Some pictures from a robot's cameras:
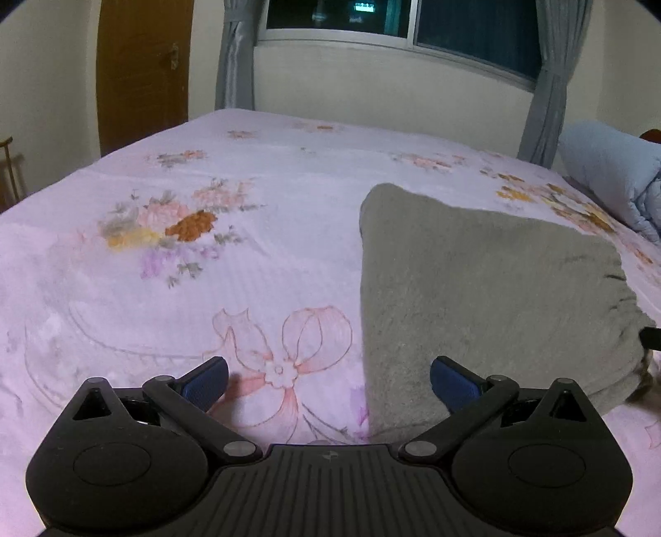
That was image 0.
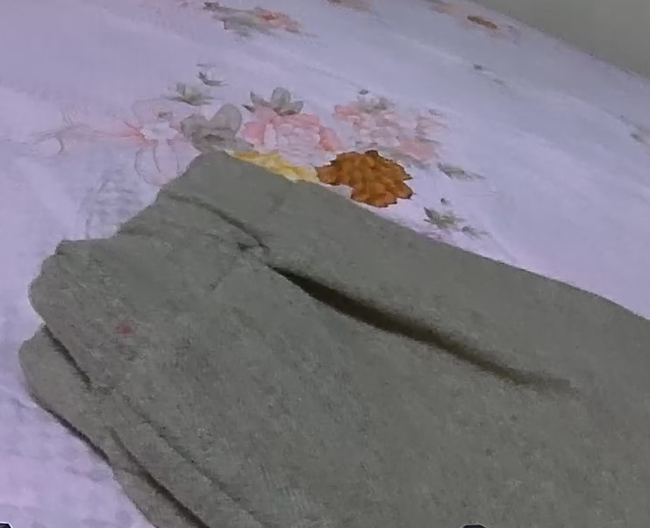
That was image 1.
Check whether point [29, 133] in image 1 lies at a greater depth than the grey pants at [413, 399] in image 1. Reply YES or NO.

YES.

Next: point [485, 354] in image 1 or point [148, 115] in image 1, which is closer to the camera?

point [485, 354] in image 1

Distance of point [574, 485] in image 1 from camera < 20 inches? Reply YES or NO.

YES.

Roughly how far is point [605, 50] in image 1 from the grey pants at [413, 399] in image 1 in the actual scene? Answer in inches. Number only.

66.7

